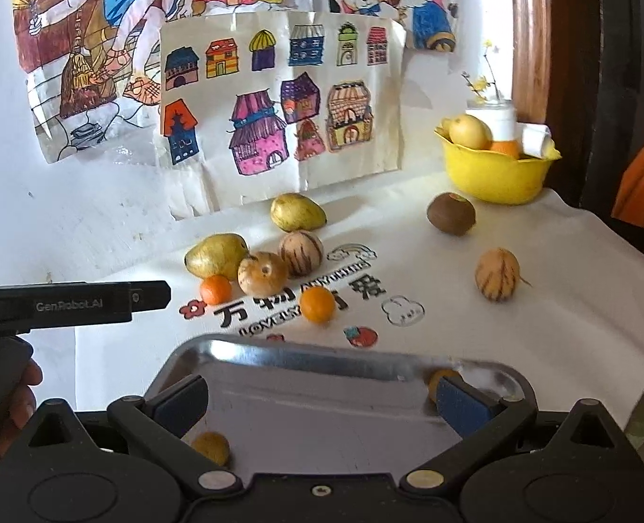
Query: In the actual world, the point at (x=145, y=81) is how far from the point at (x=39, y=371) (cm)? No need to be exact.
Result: approx 34 centimeters
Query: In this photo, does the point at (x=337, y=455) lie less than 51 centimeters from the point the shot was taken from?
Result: yes
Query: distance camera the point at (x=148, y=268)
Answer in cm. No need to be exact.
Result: That's 43 centimeters.
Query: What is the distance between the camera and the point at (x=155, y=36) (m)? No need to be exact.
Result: Approximately 0.32 meters.
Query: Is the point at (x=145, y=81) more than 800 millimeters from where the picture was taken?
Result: no
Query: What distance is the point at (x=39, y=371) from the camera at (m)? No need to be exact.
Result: Roughly 0.16 meters from the viewpoint.
